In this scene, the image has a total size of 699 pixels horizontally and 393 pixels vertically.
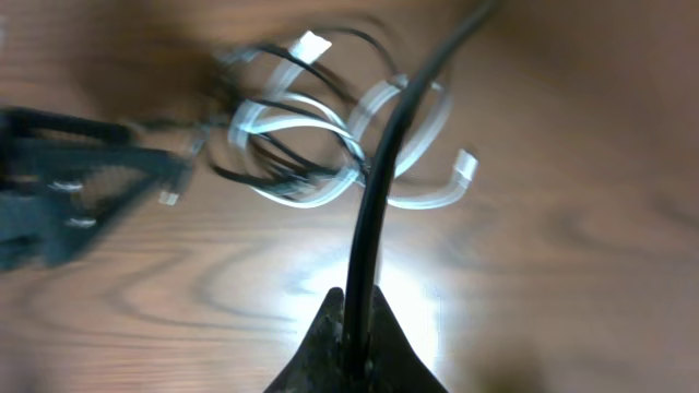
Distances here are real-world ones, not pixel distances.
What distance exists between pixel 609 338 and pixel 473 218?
15.1 centimetres

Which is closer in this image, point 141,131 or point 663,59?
point 663,59

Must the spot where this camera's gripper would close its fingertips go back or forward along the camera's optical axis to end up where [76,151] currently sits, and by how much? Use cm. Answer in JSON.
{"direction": "forward", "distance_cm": 9.0}

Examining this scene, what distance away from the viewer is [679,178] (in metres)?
0.274

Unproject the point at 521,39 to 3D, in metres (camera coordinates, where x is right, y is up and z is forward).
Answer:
(0.139, 0.123, 0.280)

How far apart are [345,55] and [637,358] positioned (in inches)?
13.83

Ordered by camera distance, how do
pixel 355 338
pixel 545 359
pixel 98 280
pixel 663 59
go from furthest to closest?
pixel 98 280 > pixel 545 359 > pixel 663 59 > pixel 355 338

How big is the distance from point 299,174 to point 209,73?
0.400 feet

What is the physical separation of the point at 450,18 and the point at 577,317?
0.269m

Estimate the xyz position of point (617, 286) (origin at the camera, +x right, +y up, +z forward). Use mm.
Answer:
(223, -75, 288)

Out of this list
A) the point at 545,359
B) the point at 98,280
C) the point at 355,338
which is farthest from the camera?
the point at 98,280

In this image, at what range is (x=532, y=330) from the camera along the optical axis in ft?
0.988

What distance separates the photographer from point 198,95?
1.050 ft

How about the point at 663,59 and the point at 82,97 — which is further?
the point at 82,97

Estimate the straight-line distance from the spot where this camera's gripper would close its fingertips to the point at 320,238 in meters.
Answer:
0.225

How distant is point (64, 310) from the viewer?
0.365m

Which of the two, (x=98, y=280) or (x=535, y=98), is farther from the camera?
(x=98, y=280)

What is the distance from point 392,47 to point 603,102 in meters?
0.172

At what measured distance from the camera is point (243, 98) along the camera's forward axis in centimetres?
31.5

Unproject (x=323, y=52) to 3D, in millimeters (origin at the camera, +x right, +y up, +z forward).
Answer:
(-19, 121, 301)

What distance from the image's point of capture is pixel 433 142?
297 mm

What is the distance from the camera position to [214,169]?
325 millimetres

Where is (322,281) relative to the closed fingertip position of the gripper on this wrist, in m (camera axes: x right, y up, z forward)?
(-0.021, -0.043, 0.227)

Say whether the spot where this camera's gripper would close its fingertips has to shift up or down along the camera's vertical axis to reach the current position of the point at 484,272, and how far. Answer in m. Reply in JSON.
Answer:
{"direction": "down", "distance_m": 0.031}

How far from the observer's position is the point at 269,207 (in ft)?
1.056

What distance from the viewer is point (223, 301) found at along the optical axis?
338 mm

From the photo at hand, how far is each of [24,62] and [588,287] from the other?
0.554 meters
